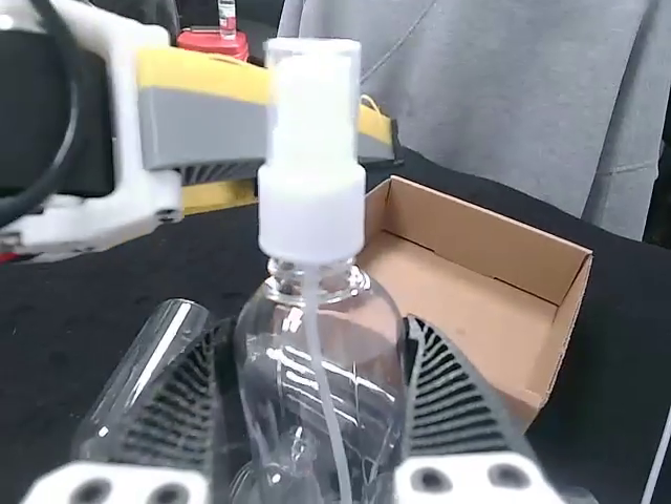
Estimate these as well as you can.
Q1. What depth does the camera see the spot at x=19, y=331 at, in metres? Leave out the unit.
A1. 0.292

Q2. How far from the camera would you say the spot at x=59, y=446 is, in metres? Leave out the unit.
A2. 0.239

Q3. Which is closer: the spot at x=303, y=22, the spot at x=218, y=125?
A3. spot at x=218, y=125

